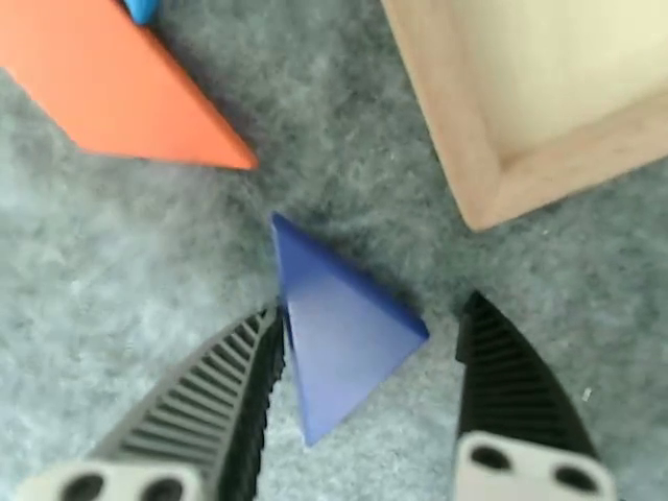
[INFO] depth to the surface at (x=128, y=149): 10 centimeters
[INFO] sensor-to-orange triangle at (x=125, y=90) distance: 9 centimeters
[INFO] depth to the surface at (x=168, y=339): 13 centimeters
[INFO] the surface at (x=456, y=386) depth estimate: 13 centimeters
